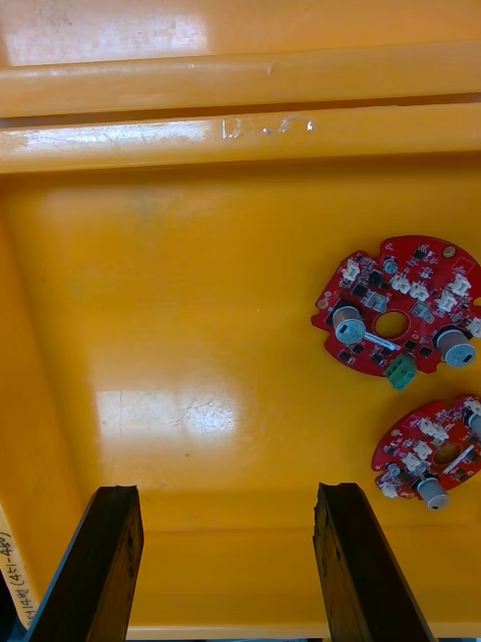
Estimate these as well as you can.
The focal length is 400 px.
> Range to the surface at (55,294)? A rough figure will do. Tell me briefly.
I'd estimate 0.23 m.
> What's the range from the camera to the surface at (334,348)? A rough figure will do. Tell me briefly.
I'd say 0.24 m.
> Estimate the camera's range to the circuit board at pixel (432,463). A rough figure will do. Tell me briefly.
0.26 m from the camera.
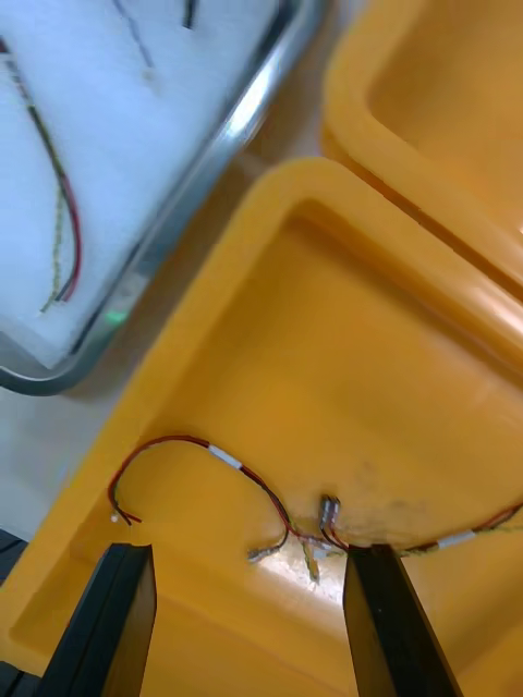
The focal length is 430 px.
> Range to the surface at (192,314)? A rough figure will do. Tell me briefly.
I'd estimate 0.17 m.
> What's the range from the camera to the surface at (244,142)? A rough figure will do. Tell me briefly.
I'd say 0.19 m.
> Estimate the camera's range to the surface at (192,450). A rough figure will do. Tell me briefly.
0.27 m from the camera.
